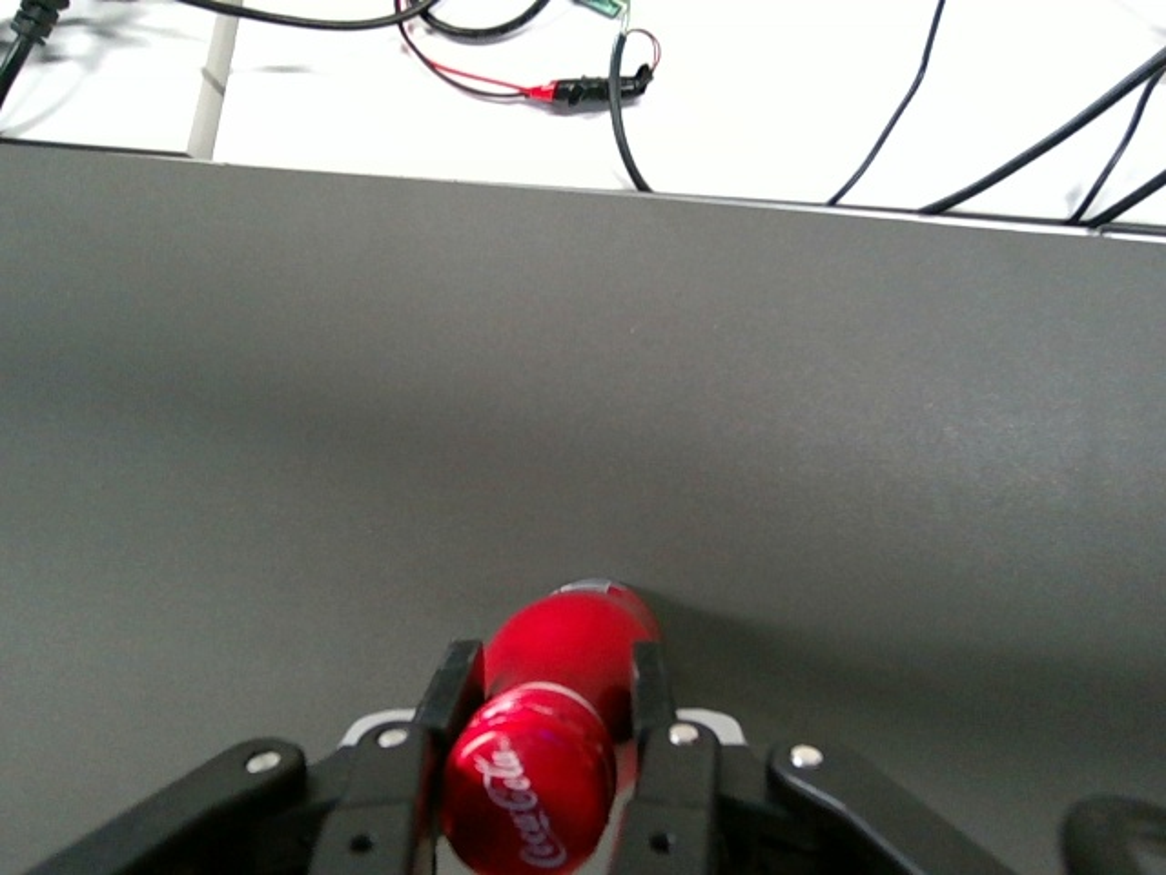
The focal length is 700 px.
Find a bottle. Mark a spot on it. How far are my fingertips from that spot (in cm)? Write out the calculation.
Where the fingertips would meet: at (547, 680), depth: about 15.5 cm
Bottle: at (529, 784), depth: about 11.2 cm
Ahead = object depth - fingertip depth = 11.2 - 15.5 = -4.3 cm
Right of the fingertips: about 0.0 cm
Down from the fingertips: about 0.2 cm
Straight-line distance = sqrt(ahead^2 + right^2 + down^2) = sqrt((-4.3)^2 + 0.0^2 + 0.2^2) = 4.3 cm
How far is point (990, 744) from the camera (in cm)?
27.3
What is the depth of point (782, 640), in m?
0.28
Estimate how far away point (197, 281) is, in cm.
33.0
